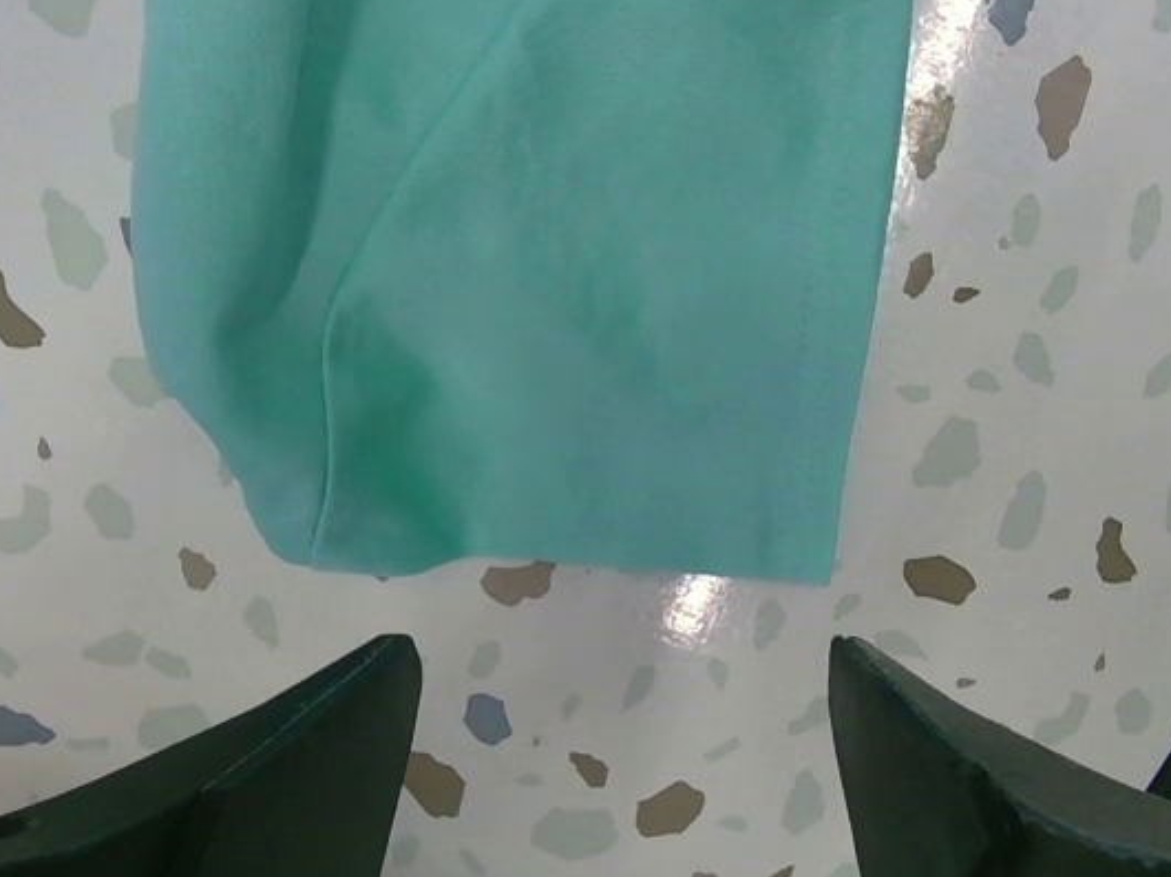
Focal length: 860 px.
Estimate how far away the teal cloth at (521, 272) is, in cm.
17.8
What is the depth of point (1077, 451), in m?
0.217
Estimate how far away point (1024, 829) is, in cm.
7.2
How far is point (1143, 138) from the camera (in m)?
0.195
